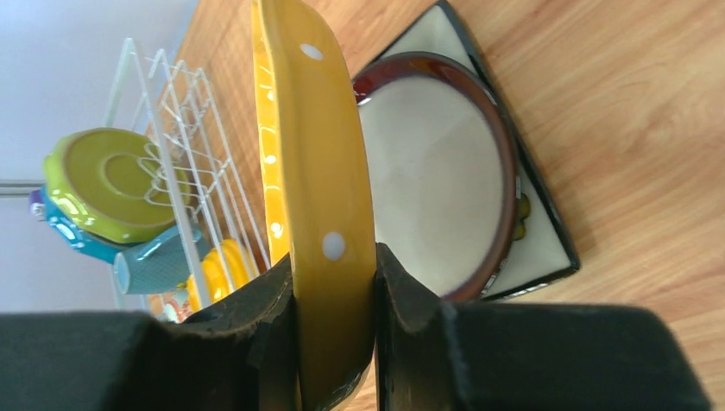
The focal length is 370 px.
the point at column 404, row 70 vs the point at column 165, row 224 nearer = point at column 404, row 70
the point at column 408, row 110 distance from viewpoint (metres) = 0.282
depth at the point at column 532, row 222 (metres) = 0.229
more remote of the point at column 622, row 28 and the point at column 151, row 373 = point at column 622, row 28
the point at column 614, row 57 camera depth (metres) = 0.212
